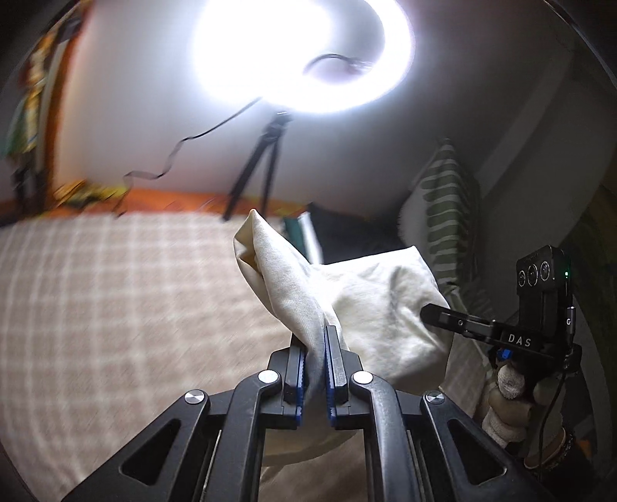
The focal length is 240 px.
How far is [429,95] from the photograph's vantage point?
1.427 feet

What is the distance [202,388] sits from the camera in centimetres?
18.4

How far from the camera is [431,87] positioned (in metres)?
0.41

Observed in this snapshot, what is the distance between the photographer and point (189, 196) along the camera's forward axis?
14.57 inches

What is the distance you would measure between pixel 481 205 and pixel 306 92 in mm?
997

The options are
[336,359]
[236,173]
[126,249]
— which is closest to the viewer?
[336,359]

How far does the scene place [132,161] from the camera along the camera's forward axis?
263mm

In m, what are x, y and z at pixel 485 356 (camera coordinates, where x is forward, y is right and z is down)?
(0.528, 0.539, 0.281)

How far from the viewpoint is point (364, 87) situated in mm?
281

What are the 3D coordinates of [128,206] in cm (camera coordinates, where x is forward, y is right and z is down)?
(28.1, -28.1, -8.9)

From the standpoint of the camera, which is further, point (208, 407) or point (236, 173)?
point (236, 173)

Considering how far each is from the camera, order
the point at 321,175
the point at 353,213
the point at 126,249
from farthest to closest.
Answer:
the point at 353,213
the point at 321,175
the point at 126,249

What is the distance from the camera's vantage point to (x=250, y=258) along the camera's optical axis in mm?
134

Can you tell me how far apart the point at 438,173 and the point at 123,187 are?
80.6cm

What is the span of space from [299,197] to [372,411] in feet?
1.68

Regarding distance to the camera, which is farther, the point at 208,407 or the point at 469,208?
the point at 469,208

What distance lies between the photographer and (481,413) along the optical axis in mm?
359

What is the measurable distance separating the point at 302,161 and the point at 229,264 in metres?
0.27

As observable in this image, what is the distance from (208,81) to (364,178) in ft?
1.49

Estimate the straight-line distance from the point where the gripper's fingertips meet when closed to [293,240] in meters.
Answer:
0.25

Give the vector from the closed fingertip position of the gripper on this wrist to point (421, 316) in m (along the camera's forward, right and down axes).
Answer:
(0.022, 0.081, 0.003)

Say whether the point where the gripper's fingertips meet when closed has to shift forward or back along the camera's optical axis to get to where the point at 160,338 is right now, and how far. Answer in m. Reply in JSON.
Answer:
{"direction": "forward", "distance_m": 0.063}

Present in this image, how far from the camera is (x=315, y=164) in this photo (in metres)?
0.47

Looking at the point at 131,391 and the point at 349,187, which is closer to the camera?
the point at 131,391

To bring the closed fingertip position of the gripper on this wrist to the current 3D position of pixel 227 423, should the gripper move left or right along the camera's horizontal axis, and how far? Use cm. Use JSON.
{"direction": "left", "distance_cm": 2.2}

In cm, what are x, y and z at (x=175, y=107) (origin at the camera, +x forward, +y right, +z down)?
(24.3, -19.2, -22.6)

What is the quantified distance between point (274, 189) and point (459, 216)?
58.2 centimetres
